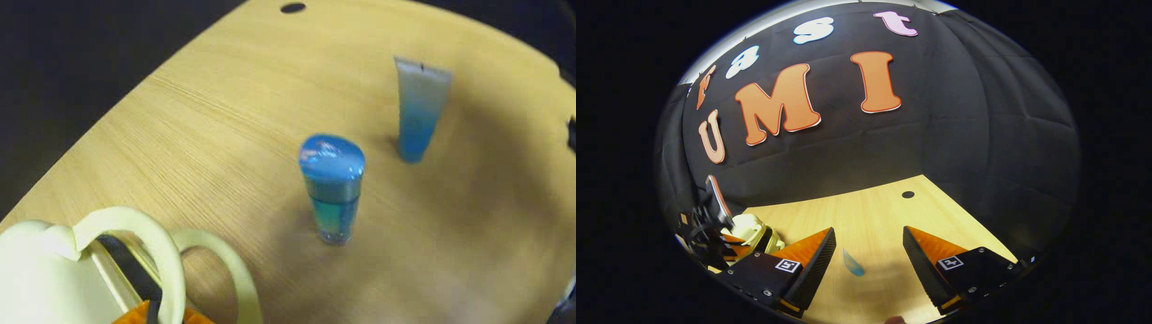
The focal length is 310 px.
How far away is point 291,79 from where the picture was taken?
13.19 inches

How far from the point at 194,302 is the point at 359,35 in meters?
0.38

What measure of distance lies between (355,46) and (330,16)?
10.2 centimetres

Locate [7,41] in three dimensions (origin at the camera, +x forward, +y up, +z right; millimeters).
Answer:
(243, 205, -348)

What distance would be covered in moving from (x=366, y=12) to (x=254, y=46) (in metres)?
0.19

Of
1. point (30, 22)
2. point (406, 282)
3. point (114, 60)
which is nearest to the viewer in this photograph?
point (406, 282)

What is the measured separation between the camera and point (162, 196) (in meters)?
0.27

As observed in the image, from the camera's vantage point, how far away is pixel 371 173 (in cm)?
24.2

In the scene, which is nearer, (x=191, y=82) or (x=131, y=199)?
(x=131, y=199)

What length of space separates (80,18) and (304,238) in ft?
1.37

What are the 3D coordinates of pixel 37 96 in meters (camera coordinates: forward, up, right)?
(0.327, 0.123, -0.358)

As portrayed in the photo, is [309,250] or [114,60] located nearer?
[309,250]

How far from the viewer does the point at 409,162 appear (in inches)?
9.39

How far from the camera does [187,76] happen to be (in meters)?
0.39

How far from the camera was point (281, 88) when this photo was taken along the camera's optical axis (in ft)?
1.08

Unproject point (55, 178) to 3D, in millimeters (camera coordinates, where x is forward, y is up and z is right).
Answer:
(333, -25, -322)

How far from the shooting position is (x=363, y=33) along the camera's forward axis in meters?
0.36

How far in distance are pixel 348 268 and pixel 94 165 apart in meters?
0.33

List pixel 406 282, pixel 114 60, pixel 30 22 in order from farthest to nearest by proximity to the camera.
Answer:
pixel 114 60 → pixel 30 22 → pixel 406 282

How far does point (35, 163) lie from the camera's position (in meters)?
0.36

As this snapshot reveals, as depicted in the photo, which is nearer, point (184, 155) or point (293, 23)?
point (184, 155)

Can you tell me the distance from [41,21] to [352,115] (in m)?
0.41

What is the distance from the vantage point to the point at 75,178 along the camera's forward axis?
0.32 meters
